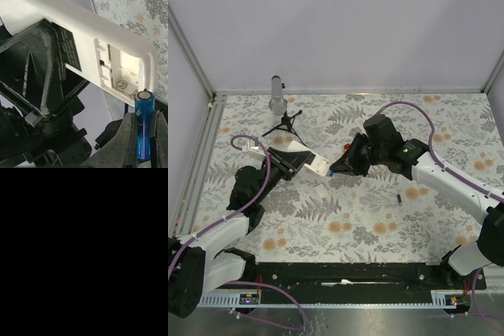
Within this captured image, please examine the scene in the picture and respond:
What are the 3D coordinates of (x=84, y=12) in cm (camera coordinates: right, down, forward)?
(0.1, -4.2, 16.3)

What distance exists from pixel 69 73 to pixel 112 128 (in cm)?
28.4

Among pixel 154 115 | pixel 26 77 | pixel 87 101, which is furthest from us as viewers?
pixel 87 101

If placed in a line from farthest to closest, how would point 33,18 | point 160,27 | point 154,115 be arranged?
point 160,27 > point 33,18 > point 154,115

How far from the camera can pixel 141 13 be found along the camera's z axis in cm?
46.4

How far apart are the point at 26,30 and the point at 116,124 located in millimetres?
335

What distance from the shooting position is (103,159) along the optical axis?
0.083m

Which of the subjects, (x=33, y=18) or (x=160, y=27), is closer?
(x=33, y=18)

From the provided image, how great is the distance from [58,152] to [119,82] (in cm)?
19.1

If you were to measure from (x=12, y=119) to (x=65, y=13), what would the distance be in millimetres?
182

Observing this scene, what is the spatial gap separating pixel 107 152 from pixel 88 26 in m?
0.086

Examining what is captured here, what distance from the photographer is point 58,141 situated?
34.7cm

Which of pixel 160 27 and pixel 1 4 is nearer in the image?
pixel 1 4

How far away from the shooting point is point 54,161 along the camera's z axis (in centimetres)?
34.8

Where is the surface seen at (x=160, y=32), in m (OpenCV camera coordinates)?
(0.128, -0.088, 0.437)

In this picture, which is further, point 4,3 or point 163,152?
point 4,3

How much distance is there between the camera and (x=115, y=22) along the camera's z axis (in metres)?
0.565

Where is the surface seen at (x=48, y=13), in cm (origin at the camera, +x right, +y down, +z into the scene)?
(-2.0, -4.3, 17.1)

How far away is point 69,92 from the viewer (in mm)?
237

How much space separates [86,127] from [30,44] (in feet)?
2.180

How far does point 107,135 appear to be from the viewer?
485mm

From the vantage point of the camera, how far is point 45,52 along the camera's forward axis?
18.7cm

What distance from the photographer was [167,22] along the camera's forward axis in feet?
1.334
